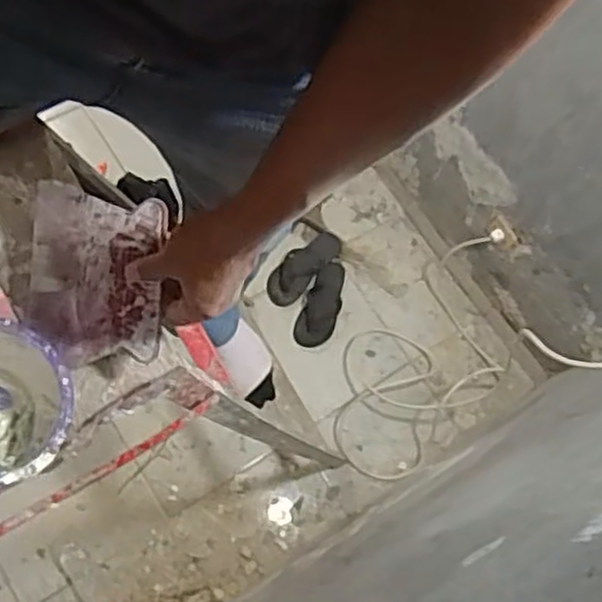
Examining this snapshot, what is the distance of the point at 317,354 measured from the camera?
7.048 ft

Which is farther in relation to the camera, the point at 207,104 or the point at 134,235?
the point at 134,235

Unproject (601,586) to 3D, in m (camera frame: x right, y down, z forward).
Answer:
(0.167, 0.159, 0.428)

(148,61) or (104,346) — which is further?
(104,346)

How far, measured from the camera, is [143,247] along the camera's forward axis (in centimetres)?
64.1

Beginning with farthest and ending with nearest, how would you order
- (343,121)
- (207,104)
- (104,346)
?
(104,346)
(207,104)
(343,121)

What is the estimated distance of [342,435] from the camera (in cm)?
211.0

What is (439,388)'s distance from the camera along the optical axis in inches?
85.67

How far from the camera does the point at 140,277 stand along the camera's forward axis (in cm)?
63.3

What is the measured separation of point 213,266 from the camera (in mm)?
571

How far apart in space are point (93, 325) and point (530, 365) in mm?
1726

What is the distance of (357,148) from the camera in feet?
1.495

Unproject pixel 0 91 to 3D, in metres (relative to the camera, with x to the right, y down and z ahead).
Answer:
(-0.200, -0.139, 0.497)

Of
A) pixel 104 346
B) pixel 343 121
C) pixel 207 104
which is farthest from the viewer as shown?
pixel 104 346

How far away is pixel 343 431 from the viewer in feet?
6.960

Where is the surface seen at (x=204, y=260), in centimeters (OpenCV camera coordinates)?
(-7.4, -3.1, 57.4)

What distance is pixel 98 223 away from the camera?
25.60 inches

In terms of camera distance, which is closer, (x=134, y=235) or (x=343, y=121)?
(x=343, y=121)

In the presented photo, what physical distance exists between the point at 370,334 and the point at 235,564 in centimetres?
73.6

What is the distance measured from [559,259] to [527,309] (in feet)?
0.846

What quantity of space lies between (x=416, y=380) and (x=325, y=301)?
344 millimetres

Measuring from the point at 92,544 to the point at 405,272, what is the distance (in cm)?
116.1

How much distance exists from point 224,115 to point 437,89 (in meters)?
0.186
